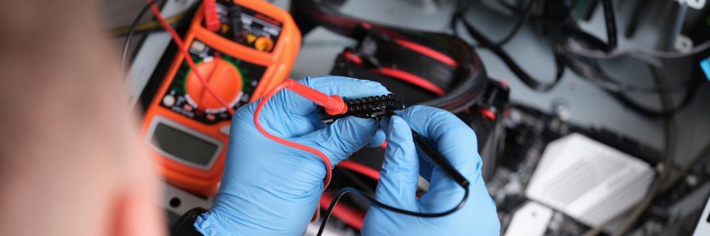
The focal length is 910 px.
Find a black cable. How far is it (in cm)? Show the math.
Position in the image: (513, 63)
Endpoints: (454, 21), (555, 84)
Size in pixels = √((555 - 454)² + (84 - 21)²) = 119 px
True size ≈ 13.2 cm
Distance = focal length · true size / size in pixels = 910 · 13.2 / 119 = 100.9 cm
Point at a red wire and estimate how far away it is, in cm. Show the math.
Position in the image: (286, 141)
Endpoints: (263, 97), (330, 182)
Size in pixels = √((330 - 263)² + (182 - 97)²) = 108 px
True size ≈ 8.5 cm
Distance = focal length · true size / size in pixels = 910 · 8.5 / 108 = 71.6 cm
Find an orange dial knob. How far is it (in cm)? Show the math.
Position in the image: (216, 82)
Endpoints: (189, 94), (240, 73)
Size in pixels = √((240 - 189)² + (94 - 73)²) = 55 px
True size ≈ 5.0 cm
Distance = focal length · true size / size in pixels = 910 · 5.0 / 55 = 82.7 cm
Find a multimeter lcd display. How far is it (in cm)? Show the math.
Position in the image: (182, 150)
Endpoints: (153, 133), (213, 156)
Size in pixels = √((213 - 153)² + (156 - 133)²) = 64 px
True size ≈ 5.8 cm
Distance = focal length · true size / size in pixels = 910 · 5.8 / 64 = 82.5 cm
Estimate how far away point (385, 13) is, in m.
1.056
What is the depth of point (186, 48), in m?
0.835
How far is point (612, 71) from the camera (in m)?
1.028
